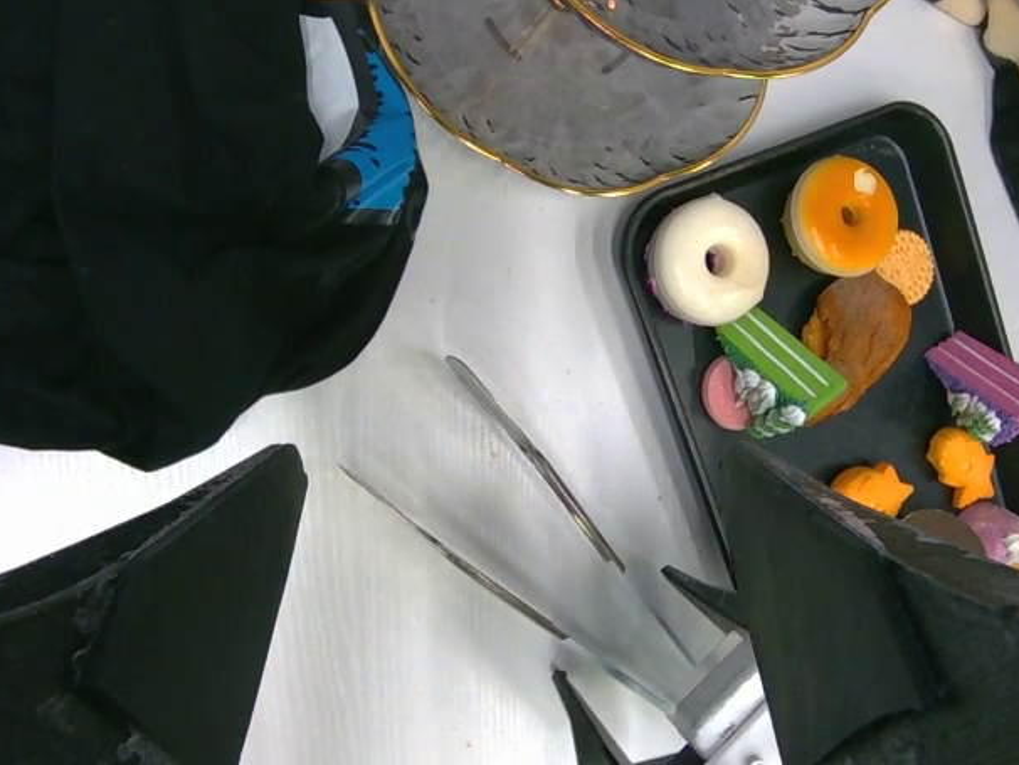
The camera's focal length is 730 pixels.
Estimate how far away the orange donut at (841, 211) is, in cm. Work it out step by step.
Actual size: about 6.8 cm
Edges: (817, 270), (869, 164)
Size in the image = sqrt((869 - 817)^2 + (270 - 164)^2) = 118 px
Distance from the camera = focal length * actual size / size in the image = 730 * 6.8 / 118 = 42.1 cm
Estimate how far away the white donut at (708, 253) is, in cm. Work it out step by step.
Actual size: about 6.7 cm
Edges: (689, 204), (728, 322)
Size in the image = sqrt((728 - 689)^2 + (322 - 204)^2) = 124 px
Distance from the camera = focal length * actual size / size in the image = 730 * 6.7 / 124 = 39.4 cm
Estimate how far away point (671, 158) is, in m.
0.391
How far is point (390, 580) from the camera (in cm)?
36.7
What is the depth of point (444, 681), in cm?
37.7
